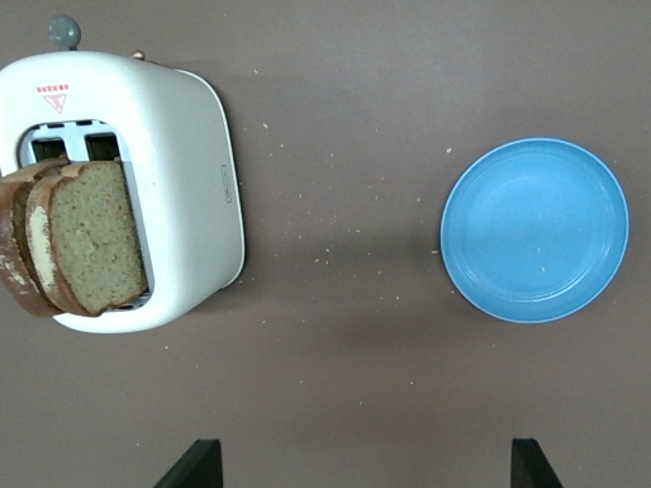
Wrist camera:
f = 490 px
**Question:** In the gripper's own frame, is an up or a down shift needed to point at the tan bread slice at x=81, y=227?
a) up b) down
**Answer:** a)

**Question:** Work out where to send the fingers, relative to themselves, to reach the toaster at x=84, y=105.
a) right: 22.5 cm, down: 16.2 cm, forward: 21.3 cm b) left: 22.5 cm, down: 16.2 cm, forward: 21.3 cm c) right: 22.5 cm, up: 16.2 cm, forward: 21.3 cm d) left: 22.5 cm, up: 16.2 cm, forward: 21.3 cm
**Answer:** d)

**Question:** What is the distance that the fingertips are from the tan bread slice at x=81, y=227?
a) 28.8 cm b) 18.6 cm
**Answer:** a)

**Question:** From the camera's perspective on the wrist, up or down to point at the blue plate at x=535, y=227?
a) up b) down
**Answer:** a)

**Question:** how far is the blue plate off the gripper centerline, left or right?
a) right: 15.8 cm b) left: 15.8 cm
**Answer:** a)

